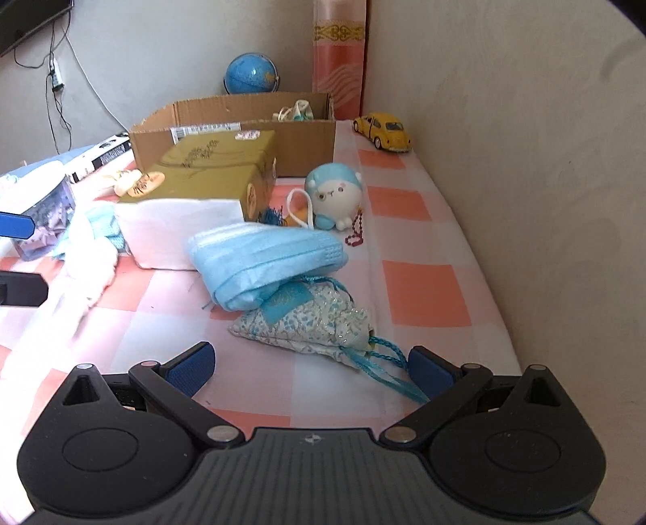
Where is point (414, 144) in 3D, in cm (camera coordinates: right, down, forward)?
(14.4, -18.8, 38.3)

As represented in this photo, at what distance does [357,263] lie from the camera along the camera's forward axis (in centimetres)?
21.2

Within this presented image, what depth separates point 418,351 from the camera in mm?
123

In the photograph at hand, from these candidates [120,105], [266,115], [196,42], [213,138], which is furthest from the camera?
[120,105]

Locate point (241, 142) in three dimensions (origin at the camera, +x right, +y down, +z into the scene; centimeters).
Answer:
(-5.9, -11.0, 22.5)

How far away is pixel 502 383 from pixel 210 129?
0.301 m

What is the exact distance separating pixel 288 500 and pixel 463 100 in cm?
32.4

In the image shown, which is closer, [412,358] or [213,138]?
[412,358]

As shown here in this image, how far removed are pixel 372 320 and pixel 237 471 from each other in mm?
141

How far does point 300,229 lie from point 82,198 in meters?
0.335

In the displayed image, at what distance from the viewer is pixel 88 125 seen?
1.096m

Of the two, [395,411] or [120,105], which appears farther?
[120,105]

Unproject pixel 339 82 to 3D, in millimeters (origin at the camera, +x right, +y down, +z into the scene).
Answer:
(77, -557, 734)

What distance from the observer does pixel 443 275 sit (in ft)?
0.671

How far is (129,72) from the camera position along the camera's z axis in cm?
95.1

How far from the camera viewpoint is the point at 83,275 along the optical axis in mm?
164

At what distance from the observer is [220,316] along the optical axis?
17.7 cm

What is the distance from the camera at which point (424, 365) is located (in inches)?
4.50

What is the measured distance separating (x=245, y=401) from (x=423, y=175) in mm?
307

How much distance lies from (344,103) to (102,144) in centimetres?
66.4

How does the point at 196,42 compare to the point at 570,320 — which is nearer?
the point at 570,320

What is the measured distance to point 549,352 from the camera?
0.433ft

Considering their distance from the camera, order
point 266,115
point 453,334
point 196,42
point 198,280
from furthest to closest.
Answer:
point 196,42 → point 266,115 → point 198,280 → point 453,334
